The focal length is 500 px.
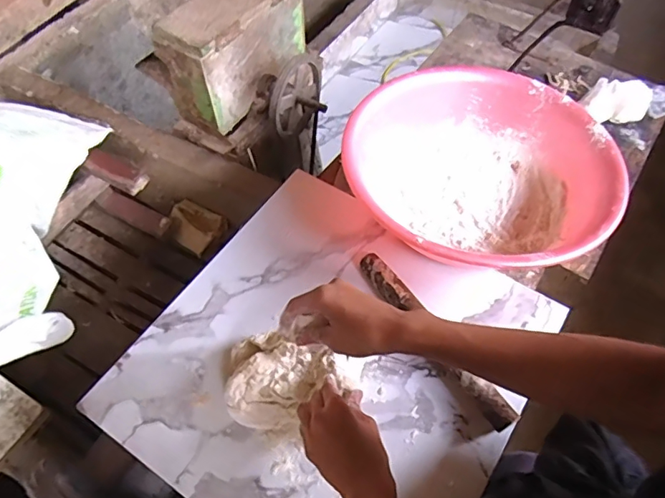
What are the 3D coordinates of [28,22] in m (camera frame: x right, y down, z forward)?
(-0.875, -0.653, 1.476)

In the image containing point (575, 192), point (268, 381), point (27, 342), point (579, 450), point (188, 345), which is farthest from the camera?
point (27, 342)

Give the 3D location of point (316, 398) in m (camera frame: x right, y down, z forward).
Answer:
(-0.018, 0.170, 0.568)

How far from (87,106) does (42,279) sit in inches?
20.83

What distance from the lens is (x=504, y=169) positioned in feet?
2.906

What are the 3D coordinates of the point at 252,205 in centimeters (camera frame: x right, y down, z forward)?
(-18.1, -9.8, 114.6)

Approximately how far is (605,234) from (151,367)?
63.9 centimetres

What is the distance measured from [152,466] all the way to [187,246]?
682 mm

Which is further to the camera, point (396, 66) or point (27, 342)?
point (396, 66)

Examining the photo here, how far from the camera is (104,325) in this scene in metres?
1.146

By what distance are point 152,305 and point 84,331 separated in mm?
149

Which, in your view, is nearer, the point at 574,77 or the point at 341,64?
the point at 574,77

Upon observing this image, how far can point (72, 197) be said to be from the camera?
1.174 meters

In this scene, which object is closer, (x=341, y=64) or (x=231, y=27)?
(x=231, y=27)

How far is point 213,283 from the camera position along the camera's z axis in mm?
765

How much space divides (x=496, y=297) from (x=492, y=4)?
200.0cm

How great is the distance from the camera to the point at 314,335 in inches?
21.27

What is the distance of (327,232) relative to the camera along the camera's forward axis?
2.701 ft

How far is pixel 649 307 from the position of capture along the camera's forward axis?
1.714 meters

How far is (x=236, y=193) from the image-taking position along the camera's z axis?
1146mm

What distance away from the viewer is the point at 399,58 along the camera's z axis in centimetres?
232.8

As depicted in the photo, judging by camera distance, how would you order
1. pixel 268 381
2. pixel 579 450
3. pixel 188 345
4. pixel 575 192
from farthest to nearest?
1. pixel 575 192
2. pixel 188 345
3. pixel 268 381
4. pixel 579 450

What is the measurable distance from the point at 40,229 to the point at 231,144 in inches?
16.74
